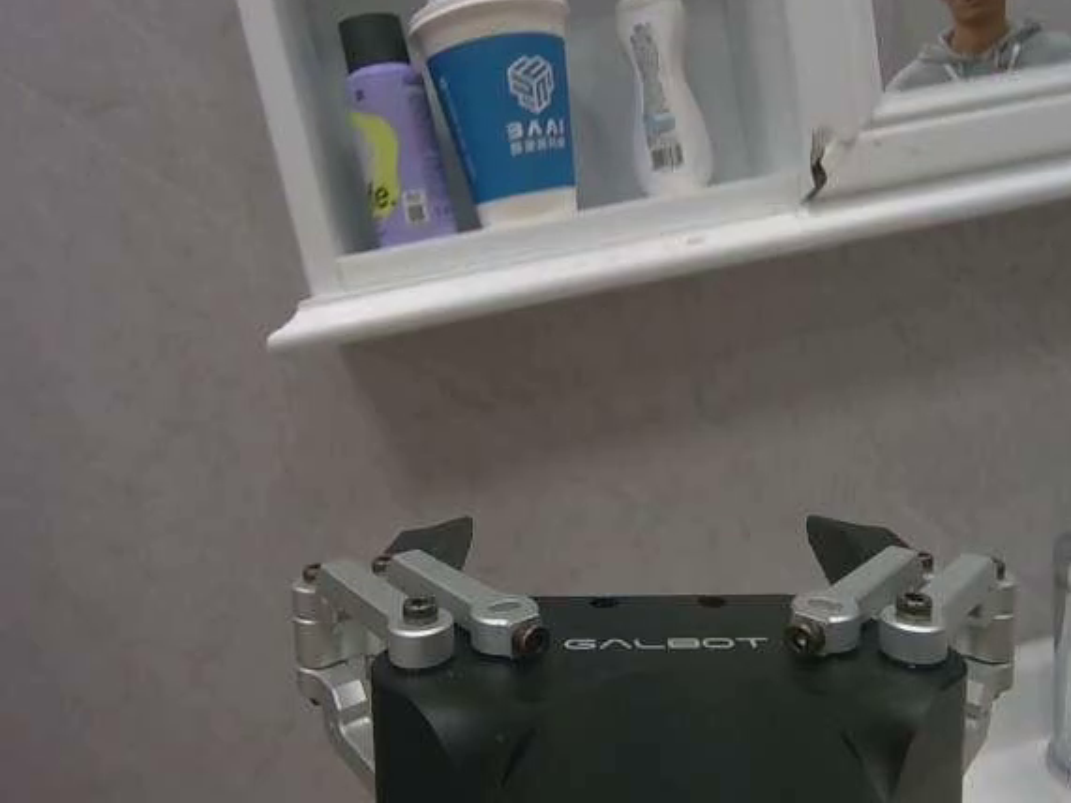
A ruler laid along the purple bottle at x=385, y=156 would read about 4.7 inches.
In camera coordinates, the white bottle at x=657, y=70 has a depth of 16.9 inches.
